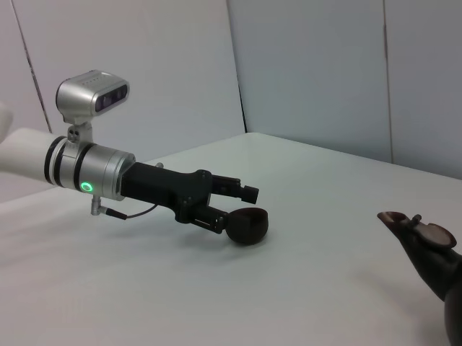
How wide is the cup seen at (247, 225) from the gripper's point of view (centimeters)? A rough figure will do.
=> That'd be about 5 cm.
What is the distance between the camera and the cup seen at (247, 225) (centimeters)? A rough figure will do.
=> 47 cm from the camera.
